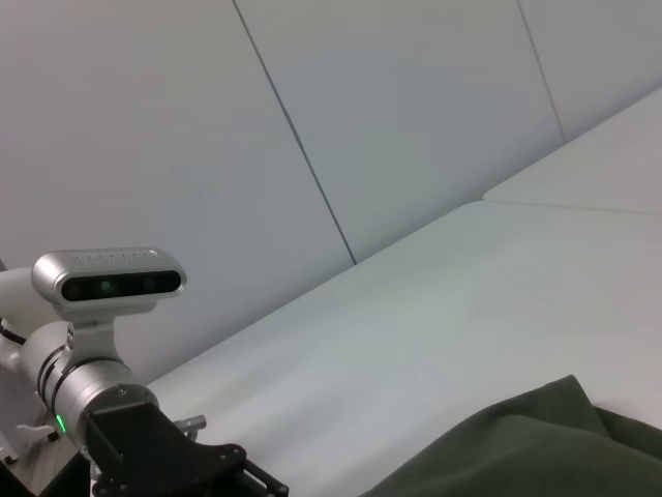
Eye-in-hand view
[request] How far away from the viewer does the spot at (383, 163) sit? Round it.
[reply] Looks like 90 cm.
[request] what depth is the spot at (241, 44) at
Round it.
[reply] Depth: 80 cm.
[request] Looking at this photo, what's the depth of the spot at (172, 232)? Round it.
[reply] Looks like 82 cm.
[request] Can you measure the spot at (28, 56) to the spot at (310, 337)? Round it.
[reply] About 46 cm apart.
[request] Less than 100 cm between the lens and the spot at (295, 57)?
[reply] Yes
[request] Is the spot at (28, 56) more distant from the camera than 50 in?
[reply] No
